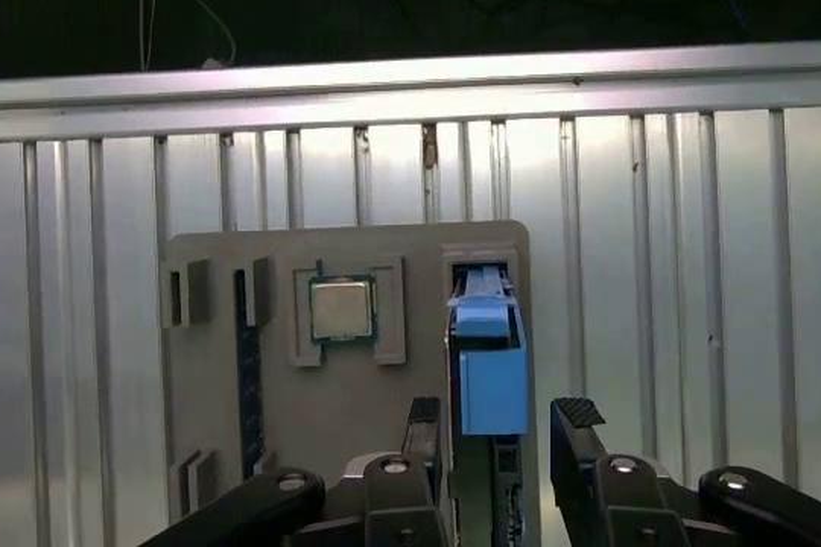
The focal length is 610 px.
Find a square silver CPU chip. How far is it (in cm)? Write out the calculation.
Location: (342, 303)
Opposite edges: (312, 309), (373, 309)
Size in pixels = 373 − 312 = 61 px
Real size ≈ 3.4 cm
Depth = focal length × real size / size in pixels = 610 × 3.4 / 61 = 34.0 cm
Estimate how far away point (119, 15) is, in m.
1.221
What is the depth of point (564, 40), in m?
1.187
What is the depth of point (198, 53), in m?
1.214
